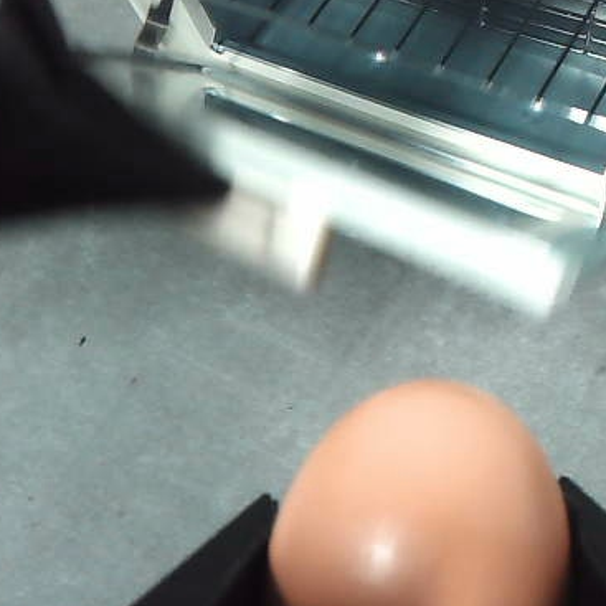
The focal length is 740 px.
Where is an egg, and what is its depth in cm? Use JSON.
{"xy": [421, 535], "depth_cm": 9.0}
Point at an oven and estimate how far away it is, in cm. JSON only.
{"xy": [514, 111], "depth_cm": 40.2}
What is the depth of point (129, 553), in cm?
35.8
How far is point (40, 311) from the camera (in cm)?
42.6
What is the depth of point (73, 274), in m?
0.433
